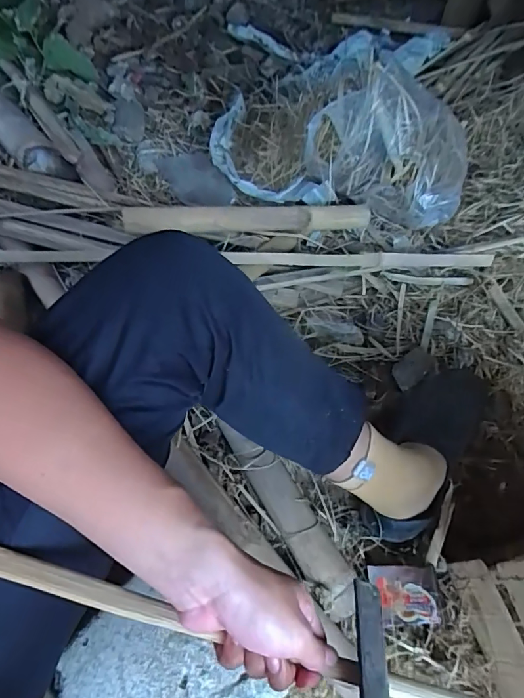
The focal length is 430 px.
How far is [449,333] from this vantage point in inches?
29.70

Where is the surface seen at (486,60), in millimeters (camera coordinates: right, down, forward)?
(568, -731, 1074)

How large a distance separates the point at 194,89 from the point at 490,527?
1103 millimetres

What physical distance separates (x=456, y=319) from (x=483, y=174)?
0.358 meters

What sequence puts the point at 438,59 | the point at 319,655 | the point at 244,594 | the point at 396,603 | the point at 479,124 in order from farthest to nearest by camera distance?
1. the point at 438,59
2. the point at 479,124
3. the point at 396,603
4. the point at 319,655
5. the point at 244,594

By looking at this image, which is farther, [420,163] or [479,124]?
[479,124]

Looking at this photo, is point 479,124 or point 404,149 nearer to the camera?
point 404,149

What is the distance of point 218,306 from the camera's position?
1.240 feet

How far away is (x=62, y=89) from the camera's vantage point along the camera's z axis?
870mm

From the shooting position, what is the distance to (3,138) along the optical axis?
0.784 metres

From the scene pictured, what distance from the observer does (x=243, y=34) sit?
44.63 inches

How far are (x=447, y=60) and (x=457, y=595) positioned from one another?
47.81 inches

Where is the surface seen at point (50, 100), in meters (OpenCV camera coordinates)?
(-0.437, -0.514, 0.878)

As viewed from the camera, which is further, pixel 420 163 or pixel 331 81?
pixel 331 81

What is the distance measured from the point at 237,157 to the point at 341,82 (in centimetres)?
26.1

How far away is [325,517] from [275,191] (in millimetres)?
629

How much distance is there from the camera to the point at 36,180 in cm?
73.9

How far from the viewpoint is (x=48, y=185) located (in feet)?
2.424

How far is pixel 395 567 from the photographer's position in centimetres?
56.0

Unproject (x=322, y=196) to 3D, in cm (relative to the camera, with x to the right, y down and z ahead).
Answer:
(12.0, -30.1, 83.9)

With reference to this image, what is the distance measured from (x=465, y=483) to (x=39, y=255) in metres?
0.748

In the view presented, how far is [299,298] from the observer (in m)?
0.743

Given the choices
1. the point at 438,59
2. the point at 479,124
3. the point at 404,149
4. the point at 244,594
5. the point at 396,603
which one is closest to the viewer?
the point at 244,594
